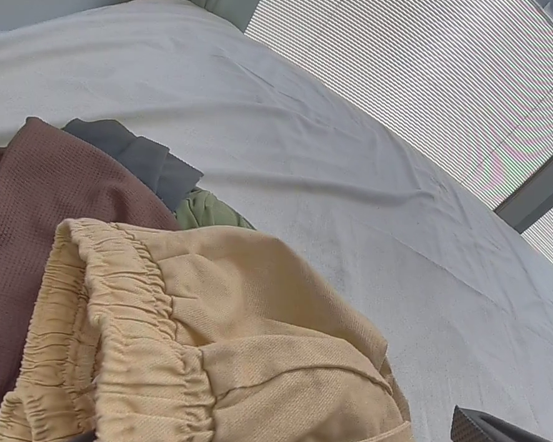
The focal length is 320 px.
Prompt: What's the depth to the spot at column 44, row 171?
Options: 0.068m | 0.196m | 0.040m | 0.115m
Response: 0.196m

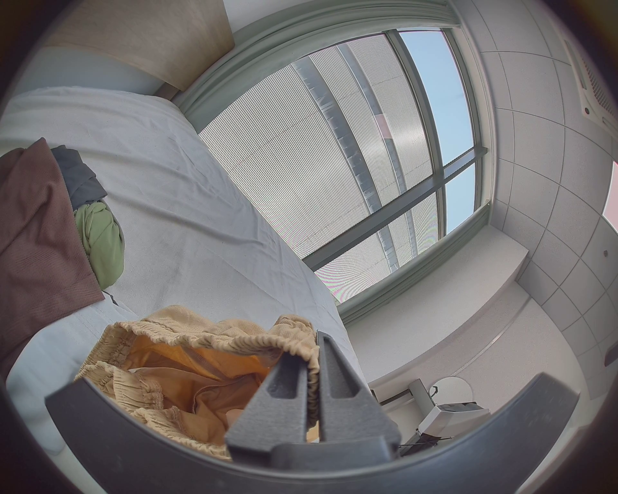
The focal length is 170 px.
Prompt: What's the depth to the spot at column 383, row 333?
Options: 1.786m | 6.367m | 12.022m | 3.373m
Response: 1.786m

